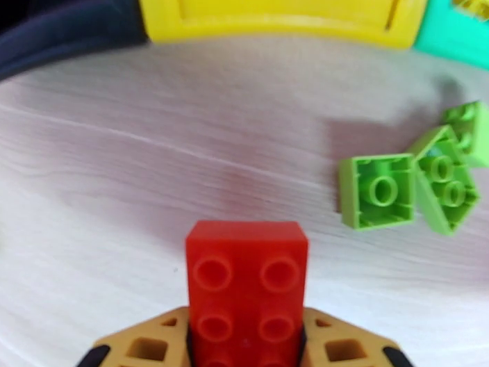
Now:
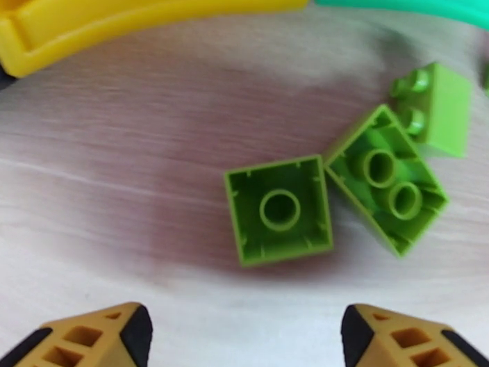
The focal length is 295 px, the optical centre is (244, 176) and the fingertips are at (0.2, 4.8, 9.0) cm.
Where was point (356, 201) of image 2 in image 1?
[426, 190]
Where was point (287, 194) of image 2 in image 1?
[388, 180]
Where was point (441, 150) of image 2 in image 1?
[479, 161]
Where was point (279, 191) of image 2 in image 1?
[384, 177]
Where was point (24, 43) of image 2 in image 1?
[180, 10]
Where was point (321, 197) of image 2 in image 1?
[409, 185]
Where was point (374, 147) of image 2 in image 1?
[438, 154]
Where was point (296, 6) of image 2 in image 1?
[403, 48]
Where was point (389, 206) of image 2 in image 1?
[443, 196]
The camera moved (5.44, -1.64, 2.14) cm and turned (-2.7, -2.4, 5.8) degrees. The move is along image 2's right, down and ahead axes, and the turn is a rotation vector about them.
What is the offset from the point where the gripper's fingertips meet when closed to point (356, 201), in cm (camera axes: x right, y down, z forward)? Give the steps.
In image 1: (426, 190)
Lens distortion: too large to triangulate
Depth by eye ≈ 9.3 cm
Right of the camera ≈ 3.8 cm
Down from the camera ≈ 0.8 cm
From the fingertips = (right, down, depth) − fingertips = (3.8, 0.8, 9.3) − (0.2, 4.8, 9.0) = (3.6, -4.0, 0.3) cm
Would the fingertips close on that exact spot? no
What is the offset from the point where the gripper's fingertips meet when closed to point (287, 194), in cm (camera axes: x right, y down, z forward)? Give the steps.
In image 1: (388, 180)
Lens distortion: too large to triangulate
Depth by eye ≈ 9.5 cm
Right of the camera = (x − centre x) × depth / focal length = (287 − 244) × 9.5 / 295 = 1.4 cm
Down from the camera = (y − centre y) × depth / focal length = (194 − 176) × 9.5 / 295 = 0.6 cm
From the fingertips = (right, down, depth) − fingertips = (1.4, 0.6, 9.5) − (0.2, 4.8, 9.0) = (1.2, -4.2, 0.5) cm
Would the fingertips close on that exact spot? no
